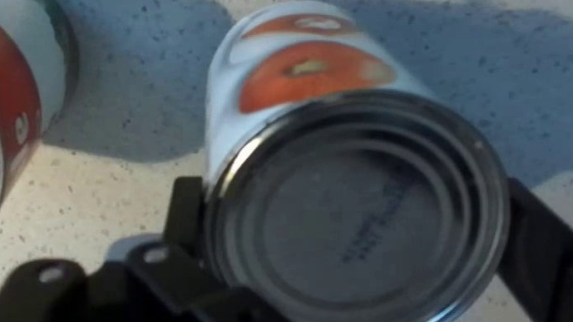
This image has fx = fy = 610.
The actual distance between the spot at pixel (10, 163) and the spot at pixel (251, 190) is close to 6.9 centimetres.
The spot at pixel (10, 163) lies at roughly 15.9 centimetres from the camera.
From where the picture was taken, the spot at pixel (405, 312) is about 15.9 centimetres away.
